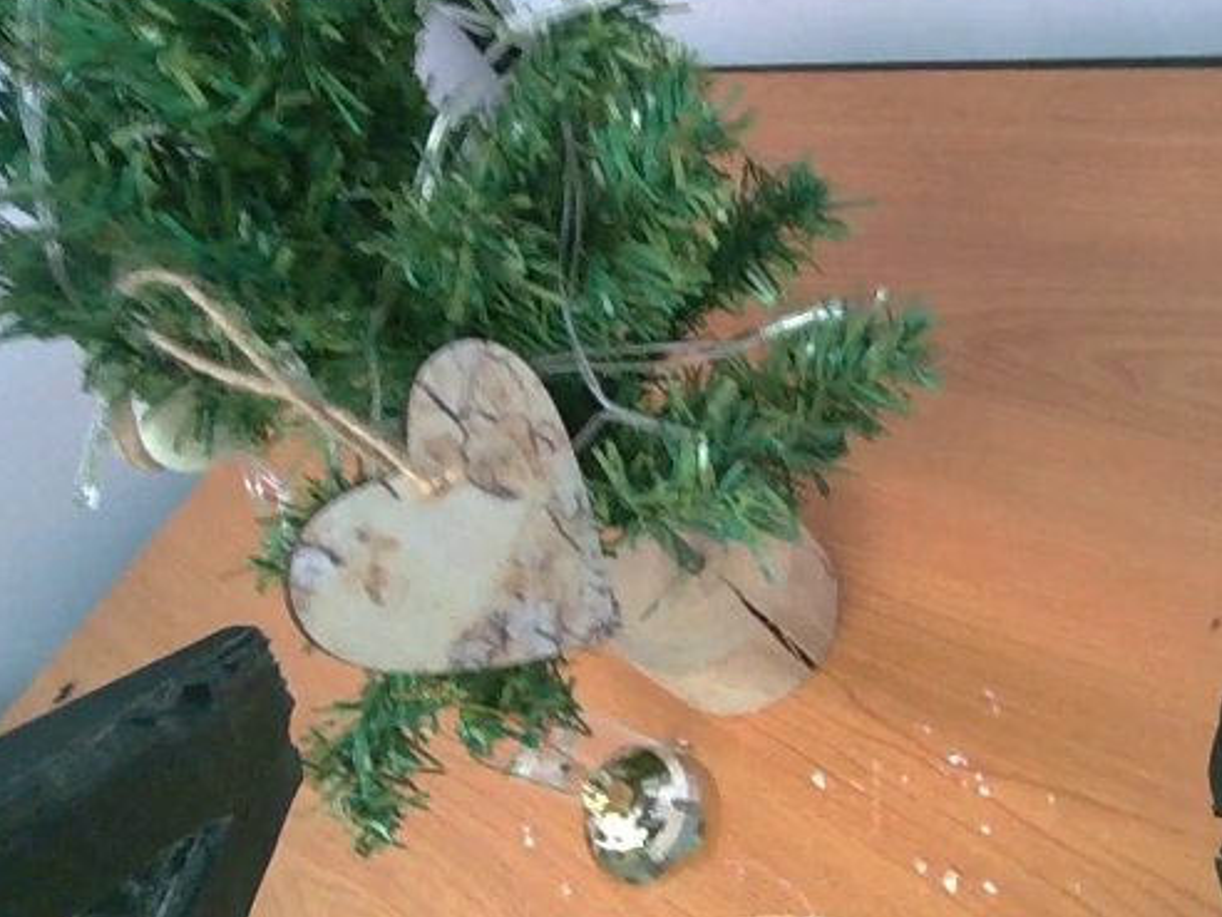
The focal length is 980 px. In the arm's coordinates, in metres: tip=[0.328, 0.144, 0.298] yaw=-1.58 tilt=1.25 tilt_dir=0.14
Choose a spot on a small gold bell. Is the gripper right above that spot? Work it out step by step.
Small gold bell: at (644, 796)
Spot straight below the gripper: below the picture
Offset right in the picture ~ -0.102 m
Offset up in the picture ~ 0.045 m
Picture right, in the arm's axes = (cos(yaw), sin(yaw)) = (cos(-1.58), sin(-1.58)) = (-0.009, -1.000)
Picture up, in the arm's axes = (-sin(yaw), cos(yaw)) = (1.000, -0.009)
Move = offset right * picture right + offset up * picture up = -0.102 * (-0.009, -1.000) + 0.045 * (1.000, -0.009) = (0.046, 0.102) m
New position = tip + move = (0.328, 0.144) + (0.046, 0.102) = (0.374, 0.246) m
Length of the move = sqrt(0.046**2 + 0.102**2) = 0.112 m
Lined up (within 0.02 m)? 0.112 >= 0.02, so no
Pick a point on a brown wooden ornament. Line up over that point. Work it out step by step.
Brown wooden ornament: at (475, 572)
Spot straight below the gripper: below the picture
Offset right in the picture ~ -0.098 m
Offset up in the picture ~ 0.067 m
Picture right, in the arm's axes = (cos(yaw), sin(yaw)) = (cos(-1.58), sin(-1.58)) = (-0.009, -1.000)
Picture up, in the arm's axes = (-sin(yaw), cos(yaw)) = (1.000, -0.009)
Move = offset right * picture right + offset up * picture up = -0.098 * (-0.009, -1.000) + 0.067 * (1.000, -0.009) = (0.068, 0.097) m
New position = tip + move = (0.328, 0.144) + (0.068, 0.097) = (0.396, 0.241) m
Length of the move = sqrt(0.068**2 + 0.097**2) = 0.118 m
Lined up before moving (within 0.02 m)? 0.118 >= 0.02, so no
